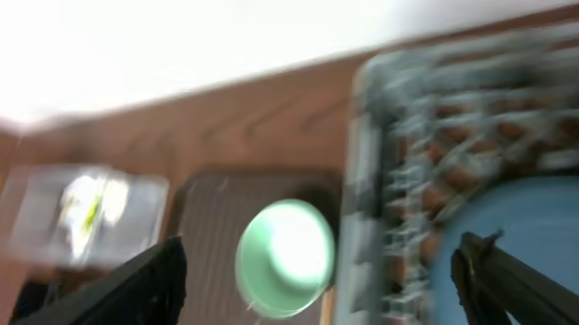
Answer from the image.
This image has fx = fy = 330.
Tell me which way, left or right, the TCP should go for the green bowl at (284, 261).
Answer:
left
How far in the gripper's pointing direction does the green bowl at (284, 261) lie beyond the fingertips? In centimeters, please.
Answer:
24.4
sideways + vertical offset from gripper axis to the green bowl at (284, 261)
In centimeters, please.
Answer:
left 4.0 / down 24.0
